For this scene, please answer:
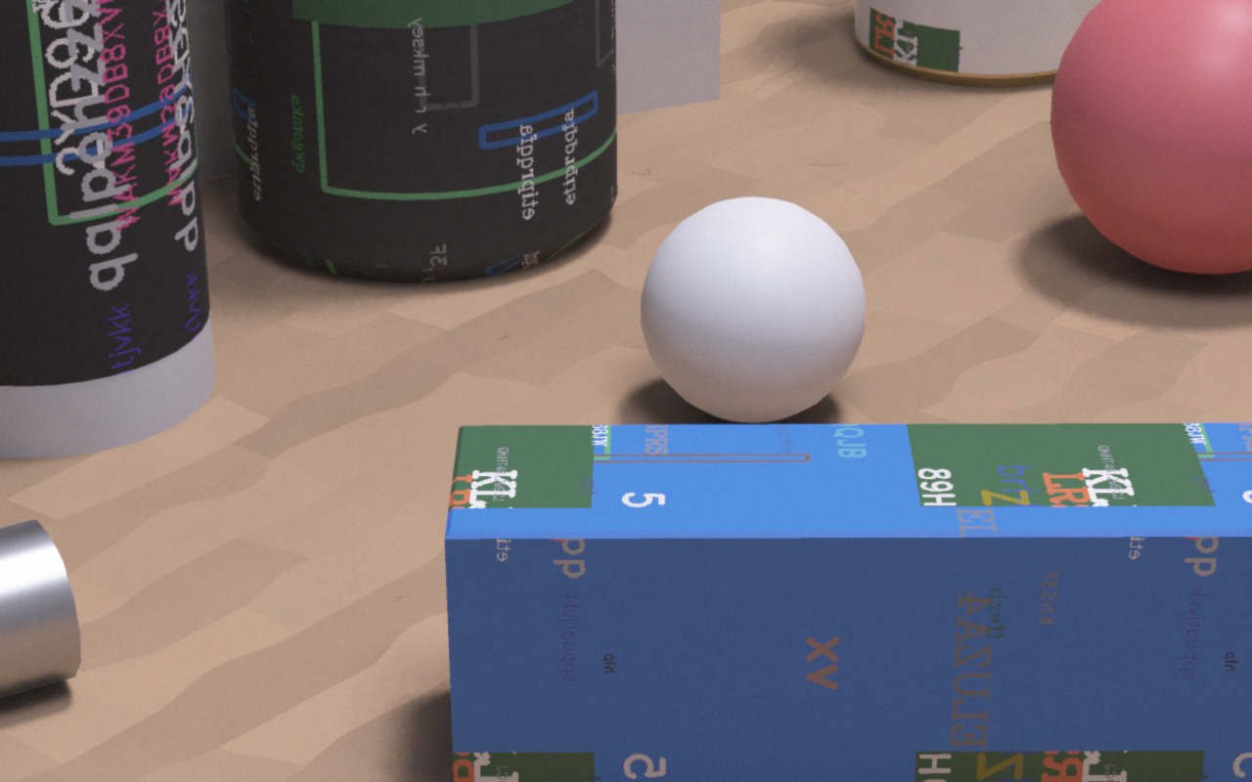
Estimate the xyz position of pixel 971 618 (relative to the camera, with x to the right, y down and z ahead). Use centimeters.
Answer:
(5.1, 3.3, 43.2)

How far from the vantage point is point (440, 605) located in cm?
50.2

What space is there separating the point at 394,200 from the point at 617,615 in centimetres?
19.8

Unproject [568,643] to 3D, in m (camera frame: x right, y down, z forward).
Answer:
(-0.008, 0.037, 0.434)

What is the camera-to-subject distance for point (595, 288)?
621mm

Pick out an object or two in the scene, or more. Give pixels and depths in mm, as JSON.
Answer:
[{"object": "ball", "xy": [753, 309], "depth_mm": 537}]

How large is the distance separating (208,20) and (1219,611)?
317 millimetres

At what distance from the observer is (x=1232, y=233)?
1.954 ft

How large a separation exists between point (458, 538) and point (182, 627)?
88 mm

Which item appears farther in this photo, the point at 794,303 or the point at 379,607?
the point at 794,303

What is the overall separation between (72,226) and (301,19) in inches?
3.39

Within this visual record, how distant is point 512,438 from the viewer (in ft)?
1.49

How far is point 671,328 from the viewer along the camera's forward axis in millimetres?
545

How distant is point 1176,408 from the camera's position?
22.36 inches

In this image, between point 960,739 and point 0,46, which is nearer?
point 960,739

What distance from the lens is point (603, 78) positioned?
62.7cm

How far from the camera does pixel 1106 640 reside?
17.05 inches

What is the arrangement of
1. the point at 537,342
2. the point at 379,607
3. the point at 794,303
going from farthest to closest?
the point at 537,342 > the point at 794,303 > the point at 379,607
